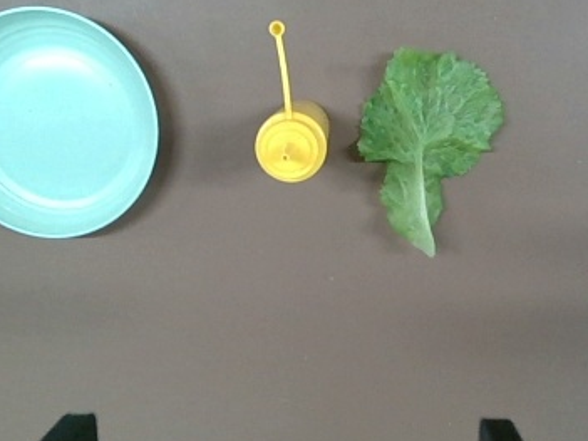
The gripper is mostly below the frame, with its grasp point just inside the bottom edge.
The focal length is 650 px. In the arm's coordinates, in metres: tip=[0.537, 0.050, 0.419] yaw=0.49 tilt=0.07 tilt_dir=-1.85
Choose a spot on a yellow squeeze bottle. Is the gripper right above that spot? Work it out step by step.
Yellow squeeze bottle: pixel (294, 136)
Where the gripper would land: (344, 185)
Offset right in the picture: about -0.029 m
Offset up in the picture: about 0.055 m
Picture right, in the arm's axes = (cos(yaw), sin(yaw)) = (cos(0.49), sin(0.49)) = (0.882, 0.471)
Picture up, in the arm's axes = (-sin(yaw), cos(yaw)) = (-0.471, 0.882)
Move = offset right * picture right + offset up * picture up = -0.029 * (0.882, 0.471) + 0.055 * (-0.471, 0.882) = (-0.051, 0.035) m
Target = tip + move = (0.537, 0.050) + (-0.051, 0.035) = (0.486, 0.085) m
Distance to move = sqrt((-0.051)^2 + 0.035^2) = 0.062 m
Lined up (within 0.02 m)? 0.062 >= 0.02, so no
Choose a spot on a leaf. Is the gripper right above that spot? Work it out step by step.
Leaf: pixel (436, 111)
Where the gripper would land: (344, 185)
Offset right in the picture: about 0.079 m
Offset up in the picture: about 0.065 m
Picture right, in the arm's axes = (cos(yaw), sin(yaw)) = (cos(0.49), sin(0.49)) = (0.882, 0.471)
Picture up, in the arm's axes = (-sin(yaw), cos(yaw)) = (-0.471, 0.882)
Move = offset right * picture right + offset up * picture up = 0.079 * (0.882, 0.471) + 0.065 * (-0.471, 0.882) = (0.039, 0.095) m
Target = tip + move = (0.537, 0.050) + (0.039, 0.095) = (0.576, 0.145) m
Distance to move = sqrt(0.039^2 + 0.095^2) = 0.103 m
Lined up (within 0.02 m)? 0.103 >= 0.02, so no
